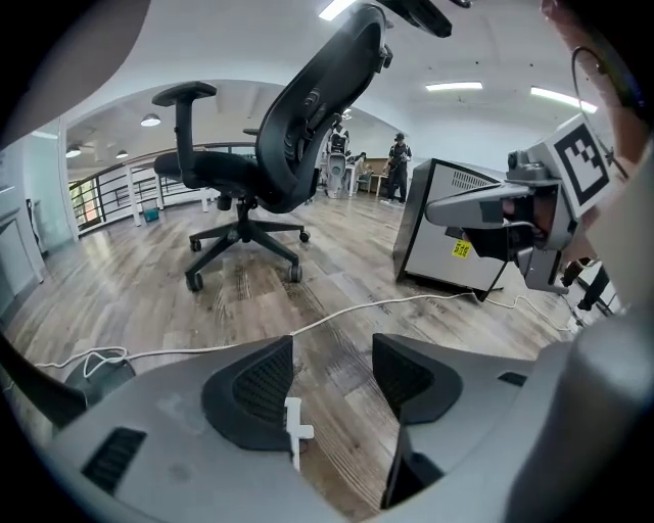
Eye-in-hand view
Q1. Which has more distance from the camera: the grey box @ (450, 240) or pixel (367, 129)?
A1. Pixel (367, 129)

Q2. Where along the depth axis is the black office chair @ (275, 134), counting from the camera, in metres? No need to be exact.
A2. About 0.31 metres

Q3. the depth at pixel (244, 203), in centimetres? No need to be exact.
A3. About 58 centimetres

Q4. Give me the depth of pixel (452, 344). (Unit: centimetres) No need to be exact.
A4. About 36 centimetres

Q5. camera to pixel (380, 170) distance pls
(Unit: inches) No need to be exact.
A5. About 180 inches

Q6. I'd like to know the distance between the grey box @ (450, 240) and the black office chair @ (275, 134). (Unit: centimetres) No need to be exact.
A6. About 62 centimetres

